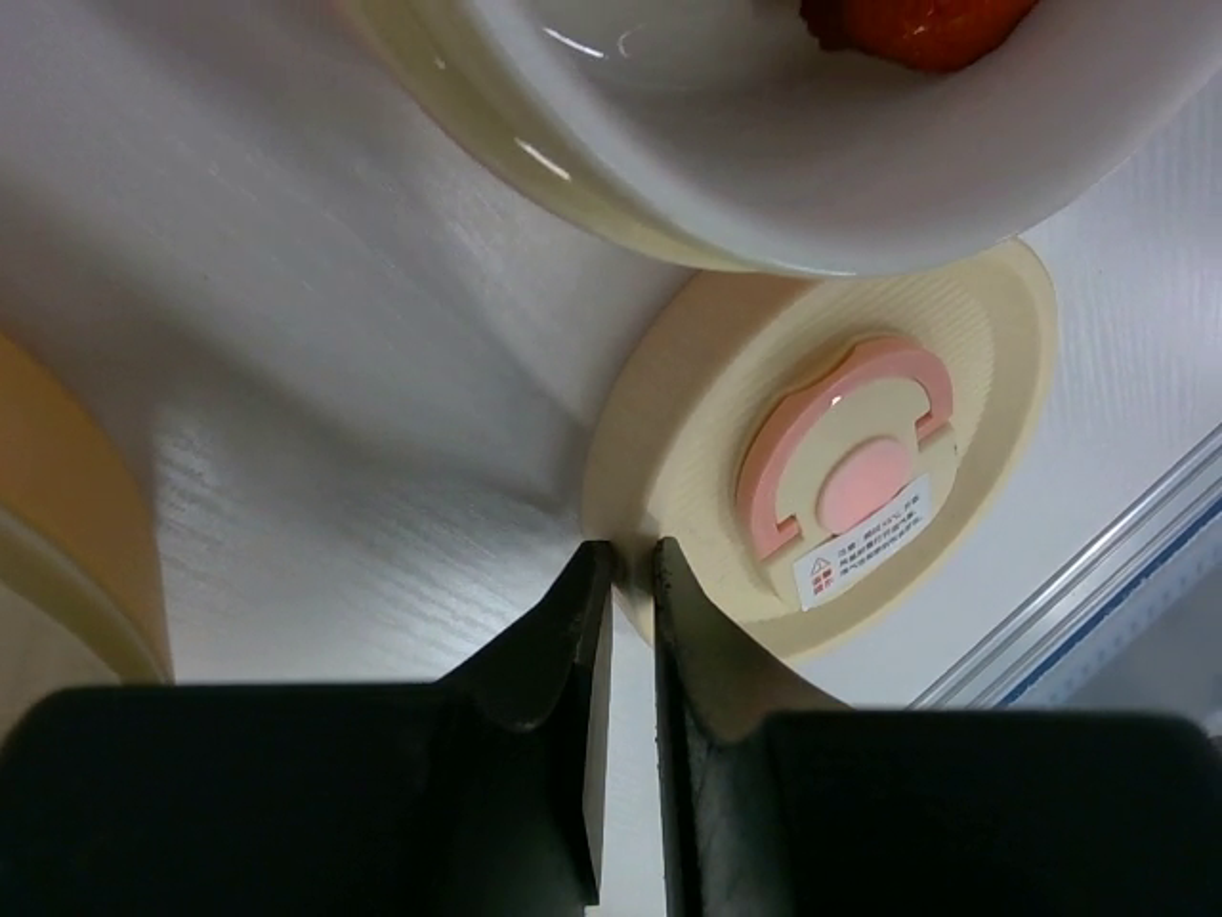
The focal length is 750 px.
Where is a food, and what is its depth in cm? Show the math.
Position in the image: (936, 37)
Edges: (814, 36), (1009, 36)
Size in the image = 1009 - 814 = 195 px
Actual size ≈ 2.4 cm
Depth = focal length · actual size / size in the image = 750 · 2.4 / 195 = 9.2 cm
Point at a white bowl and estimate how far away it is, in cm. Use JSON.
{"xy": [791, 157], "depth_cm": 8.5}
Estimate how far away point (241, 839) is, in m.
0.031
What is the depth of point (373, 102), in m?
0.093
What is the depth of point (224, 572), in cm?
12.0
